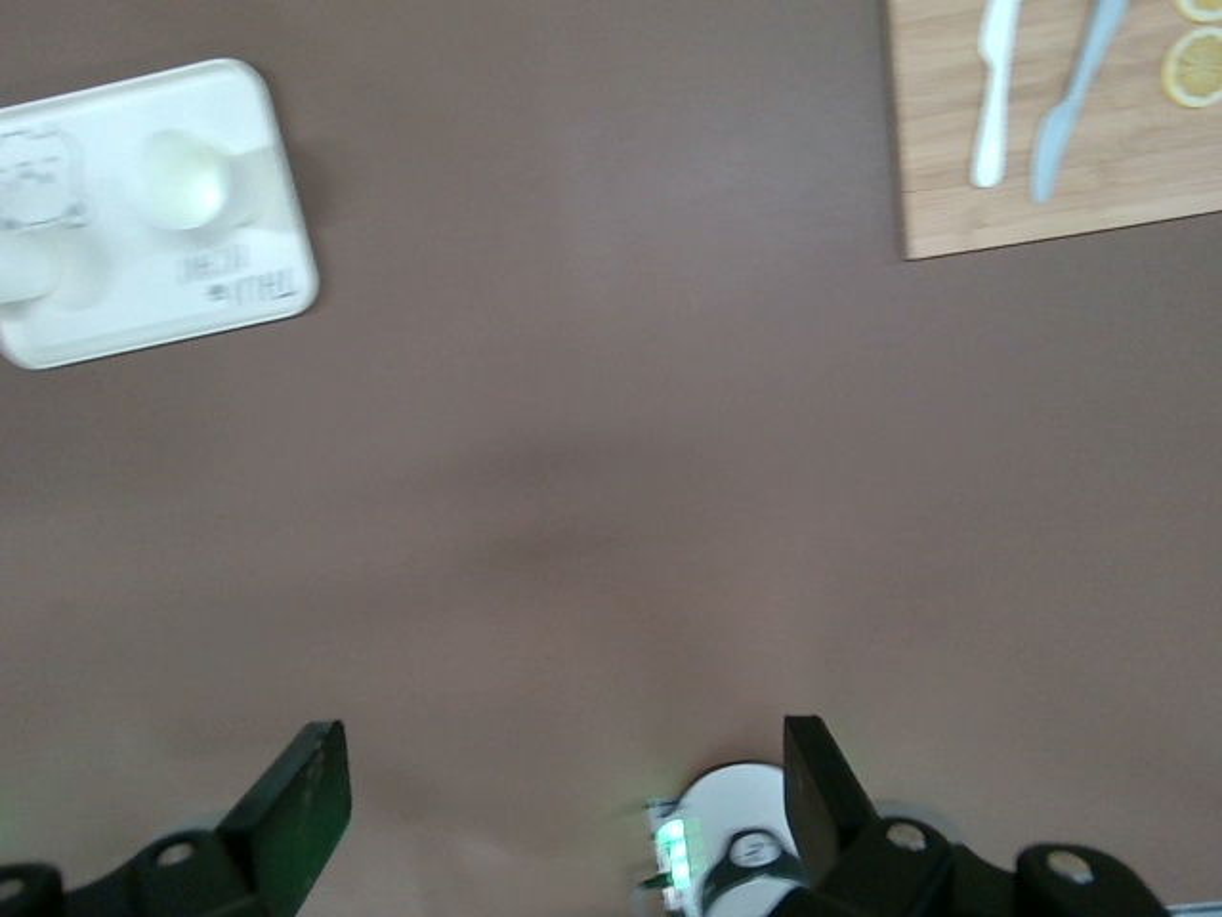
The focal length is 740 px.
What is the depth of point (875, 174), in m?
0.63
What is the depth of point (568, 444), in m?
0.70
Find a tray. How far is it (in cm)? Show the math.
Position in the image: (113, 316)
Edge pixels: (110, 85), (166, 343)
Apparent span = √((166 - 110)² + (343 - 85)²) = 264 px
True span ≈ 22.4 cm
Distance = focal length · true span / apparent span = 740 · 22.4 / 264 = 62.8 cm
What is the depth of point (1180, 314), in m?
0.65
